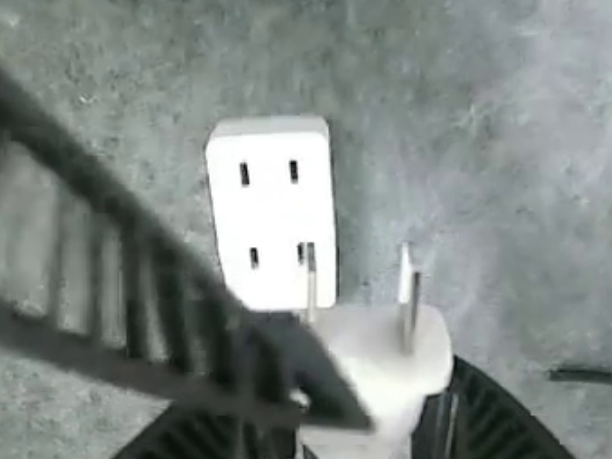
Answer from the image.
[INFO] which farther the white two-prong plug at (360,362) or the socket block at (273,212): socket block
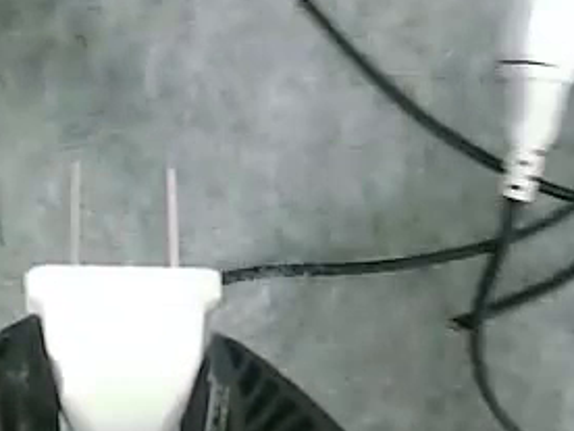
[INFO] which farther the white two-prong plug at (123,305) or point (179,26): point (179,26)
